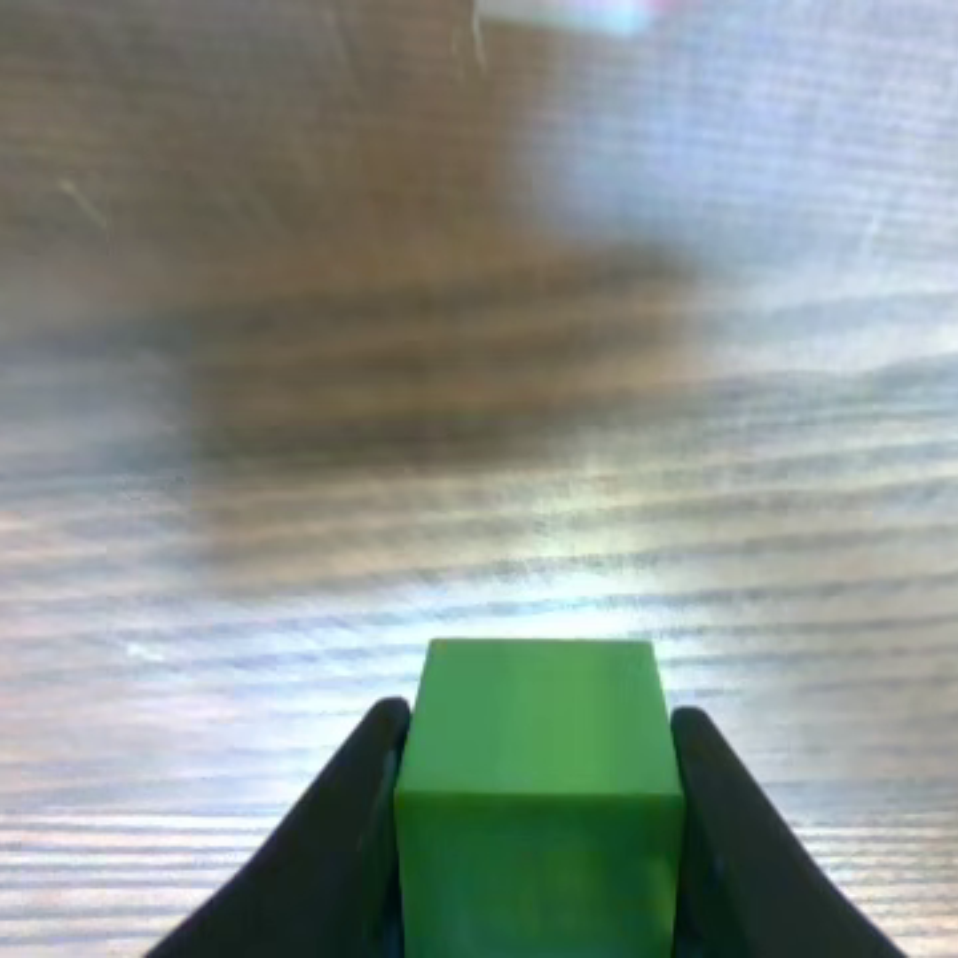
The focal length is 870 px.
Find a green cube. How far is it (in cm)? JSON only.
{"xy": [541, 802], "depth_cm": 7.4}
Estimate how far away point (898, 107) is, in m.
0.145
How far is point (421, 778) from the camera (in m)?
0.076
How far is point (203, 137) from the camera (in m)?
0.138
